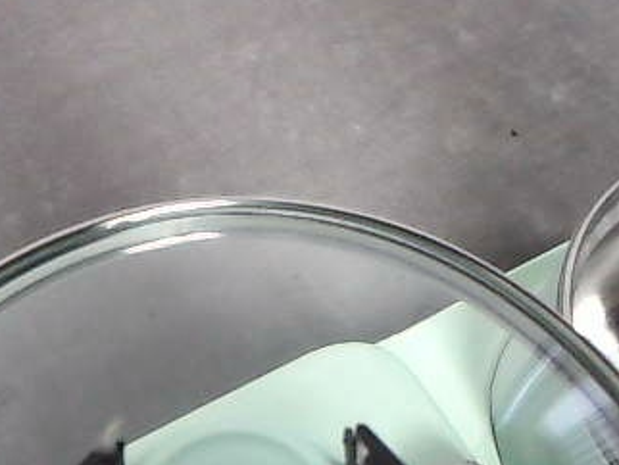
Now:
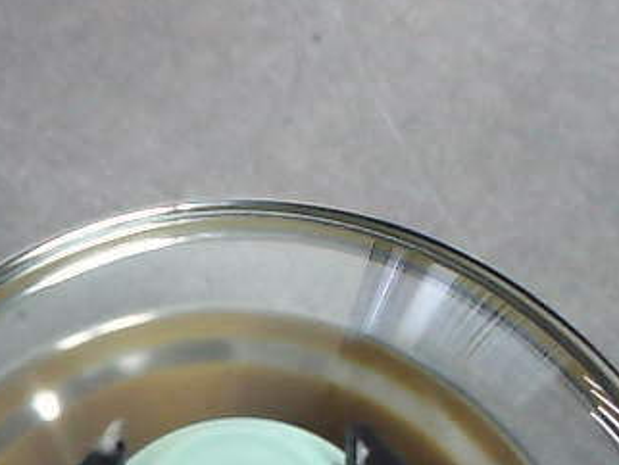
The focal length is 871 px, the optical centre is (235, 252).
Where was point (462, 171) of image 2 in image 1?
out of view
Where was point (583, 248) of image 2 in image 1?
out of view
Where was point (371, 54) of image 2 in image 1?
out of view
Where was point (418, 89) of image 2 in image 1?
out of view
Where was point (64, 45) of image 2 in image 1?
out of view
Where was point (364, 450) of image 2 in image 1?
on the gripper
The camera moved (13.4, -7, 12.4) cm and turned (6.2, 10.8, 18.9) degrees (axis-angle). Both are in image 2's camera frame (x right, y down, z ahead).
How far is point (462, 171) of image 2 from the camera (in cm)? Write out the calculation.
In image 1: out of view, so can't triangulate
Depth by eye ~ 41.9 cm
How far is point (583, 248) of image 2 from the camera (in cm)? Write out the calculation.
In image 1: out of view, so can't triangulate
Depth by eye ~ 39.2 cm
